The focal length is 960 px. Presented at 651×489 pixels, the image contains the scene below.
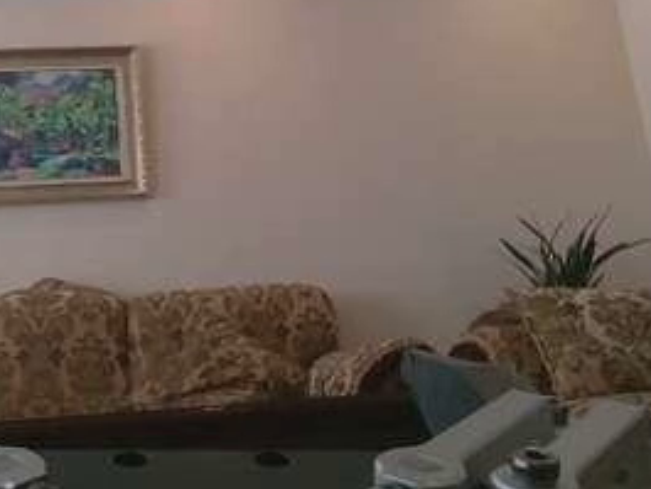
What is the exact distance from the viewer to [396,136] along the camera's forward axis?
3.902m

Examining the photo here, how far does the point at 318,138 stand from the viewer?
3.809 m

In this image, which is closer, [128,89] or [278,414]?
[278,414]

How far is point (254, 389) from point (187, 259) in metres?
0.734

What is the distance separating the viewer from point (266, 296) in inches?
131.76

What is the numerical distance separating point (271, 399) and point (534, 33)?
2.037 meters

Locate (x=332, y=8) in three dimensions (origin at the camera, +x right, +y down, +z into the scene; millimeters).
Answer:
(30, -970, 3947)

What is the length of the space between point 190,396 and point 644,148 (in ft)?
7.381

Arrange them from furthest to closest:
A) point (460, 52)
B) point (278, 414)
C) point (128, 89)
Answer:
point (460, 52)
point (128, 89)
point (278, 414)

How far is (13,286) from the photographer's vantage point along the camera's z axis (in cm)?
336.9

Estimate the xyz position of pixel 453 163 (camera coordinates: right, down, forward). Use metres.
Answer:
(0.489, -0.329, 3.945)

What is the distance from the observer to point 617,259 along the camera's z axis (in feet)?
13.279

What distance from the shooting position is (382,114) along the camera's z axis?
3.906 m

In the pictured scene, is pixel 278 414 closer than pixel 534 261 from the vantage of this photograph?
Yes

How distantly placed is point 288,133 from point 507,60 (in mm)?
997

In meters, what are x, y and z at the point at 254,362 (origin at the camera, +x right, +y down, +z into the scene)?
(-0.230, 0.366, 3.081)

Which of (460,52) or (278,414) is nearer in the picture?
(278,414)

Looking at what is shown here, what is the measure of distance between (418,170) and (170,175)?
98.0 centimetres

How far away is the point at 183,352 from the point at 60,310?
1.456ft

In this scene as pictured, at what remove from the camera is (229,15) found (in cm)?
381.5

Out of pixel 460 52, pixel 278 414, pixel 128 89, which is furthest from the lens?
pixel 460 52

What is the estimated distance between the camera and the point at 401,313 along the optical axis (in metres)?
3.757

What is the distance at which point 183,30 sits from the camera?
3.747m
